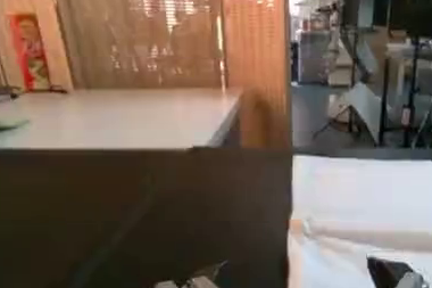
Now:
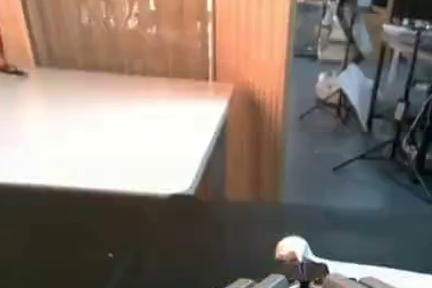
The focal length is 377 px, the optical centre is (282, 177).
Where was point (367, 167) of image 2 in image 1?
hidden
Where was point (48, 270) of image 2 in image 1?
[104, 188]
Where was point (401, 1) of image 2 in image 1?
[396, 14]
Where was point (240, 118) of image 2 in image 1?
[252, 120]
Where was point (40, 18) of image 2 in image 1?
[76, 50]
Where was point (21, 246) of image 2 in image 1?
[83, 178]
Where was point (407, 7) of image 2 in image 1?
[403, 19]
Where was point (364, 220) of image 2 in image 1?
[348, 154]
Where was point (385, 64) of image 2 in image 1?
[391, 79]
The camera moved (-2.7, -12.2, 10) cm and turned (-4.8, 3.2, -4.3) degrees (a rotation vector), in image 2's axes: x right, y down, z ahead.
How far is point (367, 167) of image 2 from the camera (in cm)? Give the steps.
Match in image 1: hidden, so can't triangulate
Estimated depth ~ 251.4 cm
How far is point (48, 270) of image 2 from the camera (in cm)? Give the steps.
Match in image 1: (104, 188)
Lens distortion: small
Corrected for the turn = (104, 188) rotated by (4.8, -3.2, 4.3) degrees = (78, 142)
Disparity in y = 142 - 270 = -128 px
Pixels from centre = 142 - 177 = -35 px
Depth = (focal length * move down - pixels from centre * move ahead) / disparity = (377 * (-12.2) - (-35) * 10) / (-128) = (-4599.4 - (-350)) / (-128) = -4249.4 / (-128) = 33.2 cm
